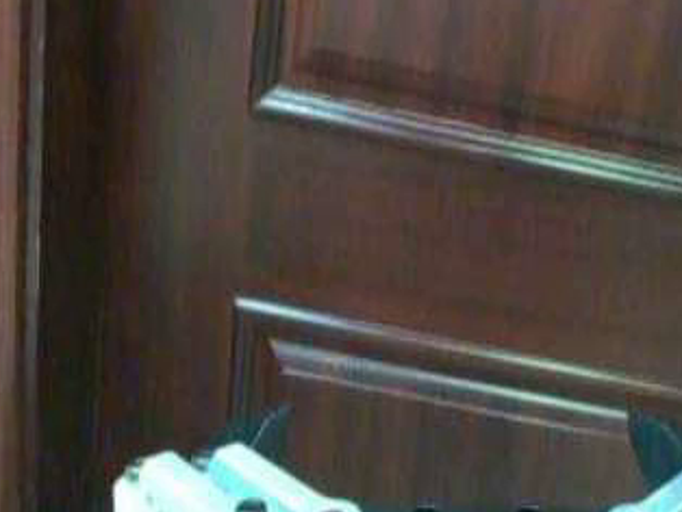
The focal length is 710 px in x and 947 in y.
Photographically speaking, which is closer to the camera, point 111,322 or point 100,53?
point 100,53

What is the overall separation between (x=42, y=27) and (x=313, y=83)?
0.19m

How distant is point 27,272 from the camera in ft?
1.70

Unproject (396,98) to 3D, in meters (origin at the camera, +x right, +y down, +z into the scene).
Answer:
(0.044, -0.093, 0.550)

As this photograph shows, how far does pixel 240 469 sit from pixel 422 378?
448 millimetres

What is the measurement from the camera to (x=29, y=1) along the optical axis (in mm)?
476

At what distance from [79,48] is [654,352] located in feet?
1.56

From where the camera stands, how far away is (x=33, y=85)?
489 millimetres

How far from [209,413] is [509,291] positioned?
265 millimetres

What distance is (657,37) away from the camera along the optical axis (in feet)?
1.68

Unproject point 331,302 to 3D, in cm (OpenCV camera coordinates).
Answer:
(-0.6, 2.8, 59.1)

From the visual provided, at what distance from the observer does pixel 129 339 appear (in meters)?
0.62

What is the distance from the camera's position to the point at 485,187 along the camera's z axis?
55.4 cm

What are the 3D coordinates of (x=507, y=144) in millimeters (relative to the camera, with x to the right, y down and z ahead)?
(131, -66, 545)

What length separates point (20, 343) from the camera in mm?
523

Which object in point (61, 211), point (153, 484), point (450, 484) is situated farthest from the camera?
point (450, 484)

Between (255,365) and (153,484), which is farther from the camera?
(255,365)

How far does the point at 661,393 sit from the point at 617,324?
0.194 ft

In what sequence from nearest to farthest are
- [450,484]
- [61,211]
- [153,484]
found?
[153,484] < [61,211] < [450,484]

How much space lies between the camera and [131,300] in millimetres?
611

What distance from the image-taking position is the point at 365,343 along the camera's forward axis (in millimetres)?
593

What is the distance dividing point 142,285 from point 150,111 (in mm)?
109
